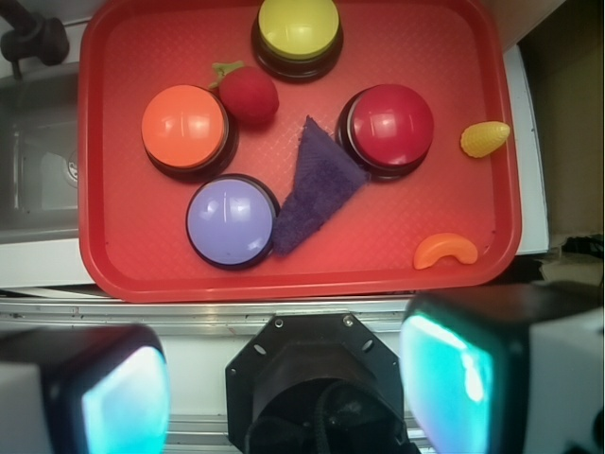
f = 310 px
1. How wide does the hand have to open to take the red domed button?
7.3 centimetres
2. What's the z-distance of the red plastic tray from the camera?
28.1 centimetres
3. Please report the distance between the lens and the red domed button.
26.0 centimetres
